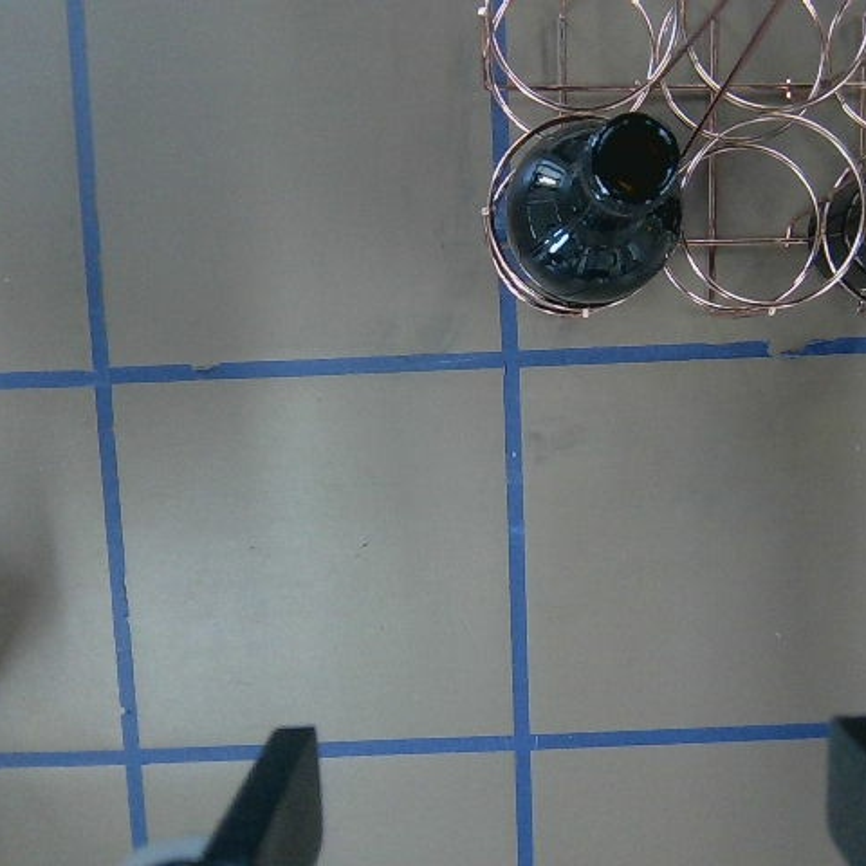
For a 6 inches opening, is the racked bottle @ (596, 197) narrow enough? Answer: yes
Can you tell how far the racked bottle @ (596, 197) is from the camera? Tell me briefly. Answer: From the viewpoint of this photo, the racked bottle @ (596, 197) is 9.5 inches away.
